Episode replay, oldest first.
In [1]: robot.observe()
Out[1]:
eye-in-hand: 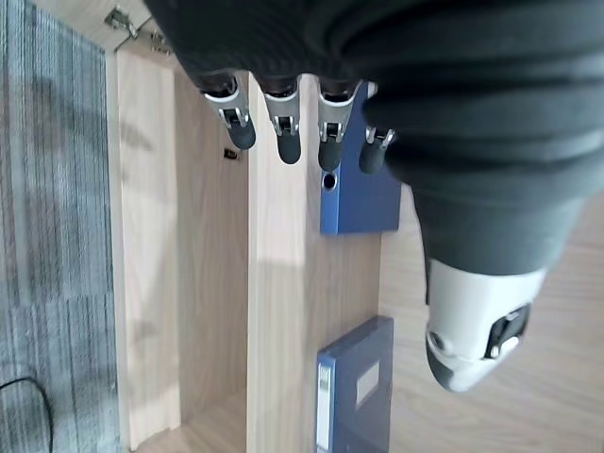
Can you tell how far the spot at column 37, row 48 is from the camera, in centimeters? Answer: ~51.2 cm.
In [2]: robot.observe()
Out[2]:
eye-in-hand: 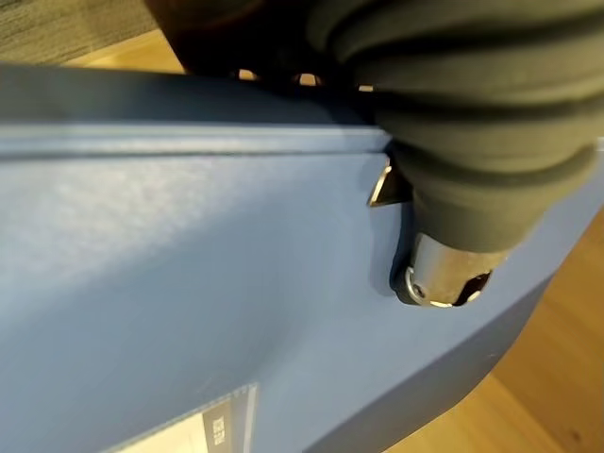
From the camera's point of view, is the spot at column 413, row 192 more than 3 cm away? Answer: Yes.
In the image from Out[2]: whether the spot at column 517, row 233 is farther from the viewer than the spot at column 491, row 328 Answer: No.
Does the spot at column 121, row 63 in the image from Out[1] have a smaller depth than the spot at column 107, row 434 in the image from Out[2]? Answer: No.
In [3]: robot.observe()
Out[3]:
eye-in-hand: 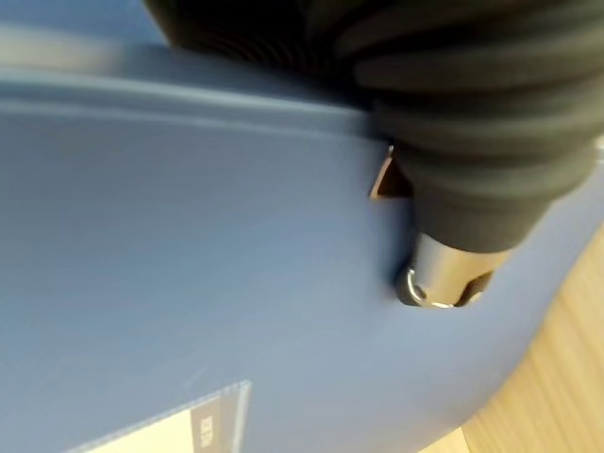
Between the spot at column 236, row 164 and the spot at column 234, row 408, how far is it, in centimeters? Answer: ~9.3 cm.
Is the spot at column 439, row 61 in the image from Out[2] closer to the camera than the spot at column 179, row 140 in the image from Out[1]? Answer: Yes.
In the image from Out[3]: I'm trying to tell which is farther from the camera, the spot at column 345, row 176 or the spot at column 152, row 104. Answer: The spot at column 345, row 176.
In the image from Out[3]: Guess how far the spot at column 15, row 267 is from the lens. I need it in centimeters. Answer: ~5.1 cm.
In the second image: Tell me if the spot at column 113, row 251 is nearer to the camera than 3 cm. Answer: No.
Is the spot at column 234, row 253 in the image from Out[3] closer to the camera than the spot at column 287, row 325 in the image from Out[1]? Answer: Yes.
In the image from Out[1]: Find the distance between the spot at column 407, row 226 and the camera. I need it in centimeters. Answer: ~58.7 cm.
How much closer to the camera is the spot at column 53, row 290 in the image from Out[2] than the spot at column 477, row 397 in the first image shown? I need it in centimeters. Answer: 48.1 cm.
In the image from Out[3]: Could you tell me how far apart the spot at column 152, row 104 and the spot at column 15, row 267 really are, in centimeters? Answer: ~3.7 cm.
